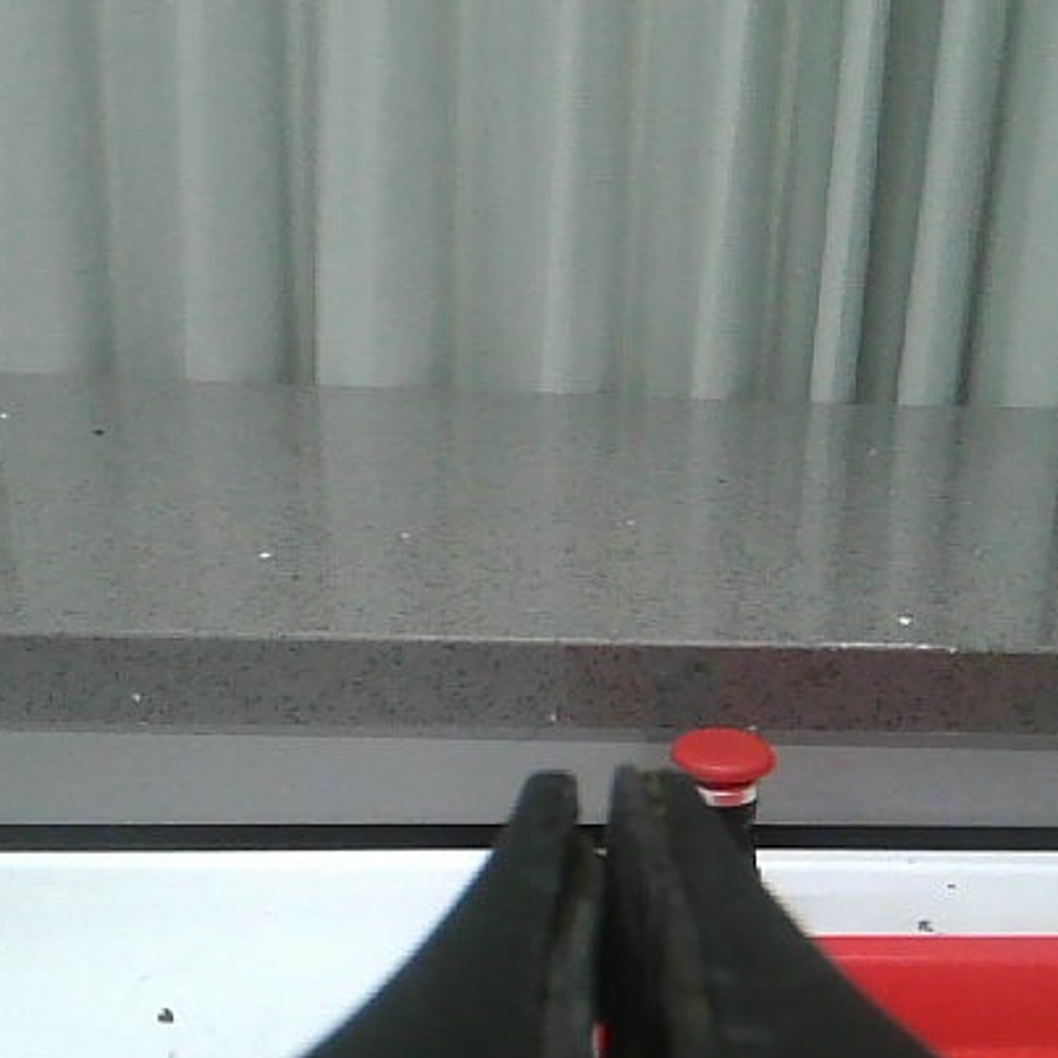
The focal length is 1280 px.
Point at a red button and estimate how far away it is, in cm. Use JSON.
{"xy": [715, 754], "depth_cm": 47.7}
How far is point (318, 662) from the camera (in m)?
0.524
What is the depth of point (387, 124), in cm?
97.4
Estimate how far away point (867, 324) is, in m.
1.034
